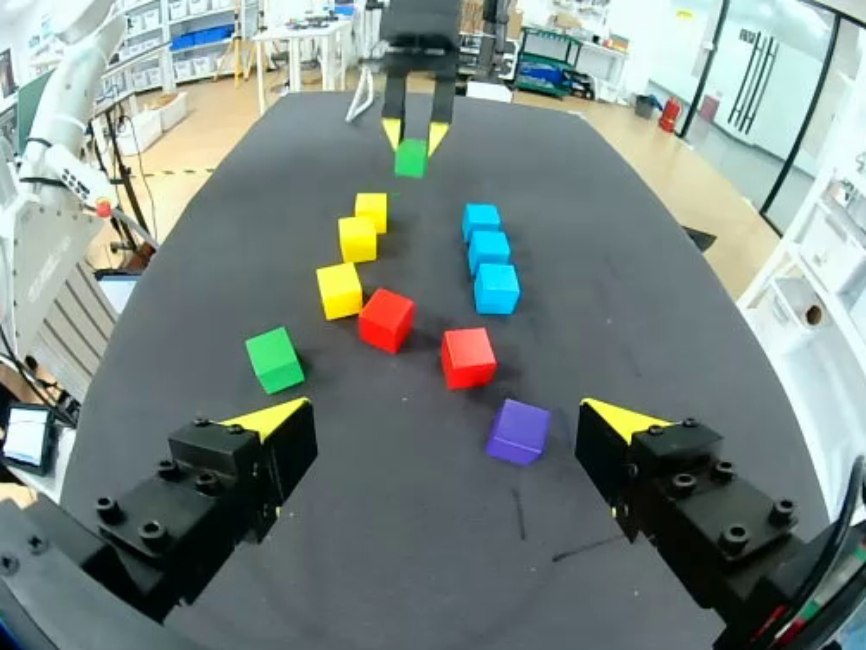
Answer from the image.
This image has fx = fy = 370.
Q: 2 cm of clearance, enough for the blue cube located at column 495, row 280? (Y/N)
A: N
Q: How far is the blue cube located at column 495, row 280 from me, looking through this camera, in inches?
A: 11.5 in
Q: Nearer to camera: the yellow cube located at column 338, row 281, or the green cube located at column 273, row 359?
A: the green cube
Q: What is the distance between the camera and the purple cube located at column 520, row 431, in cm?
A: 20.0 cm
